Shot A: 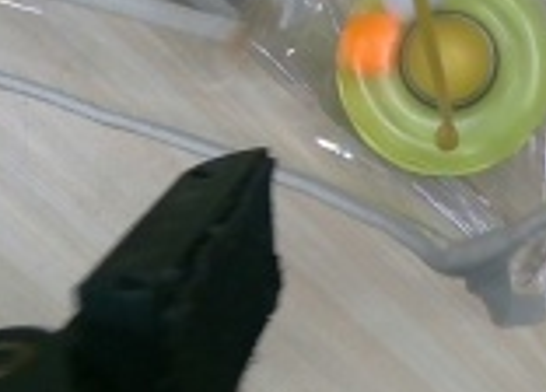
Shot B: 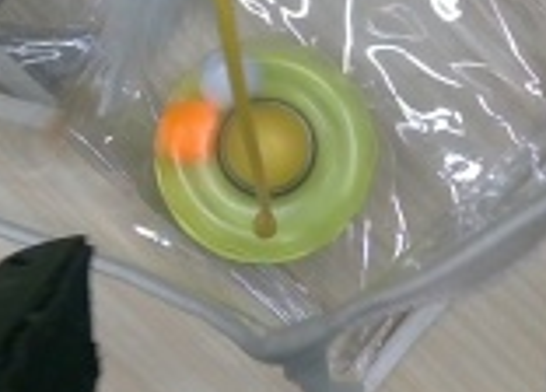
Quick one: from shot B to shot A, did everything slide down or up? up
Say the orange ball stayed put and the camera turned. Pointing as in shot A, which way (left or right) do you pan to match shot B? right
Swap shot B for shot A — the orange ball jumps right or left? right
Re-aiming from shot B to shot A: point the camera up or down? down
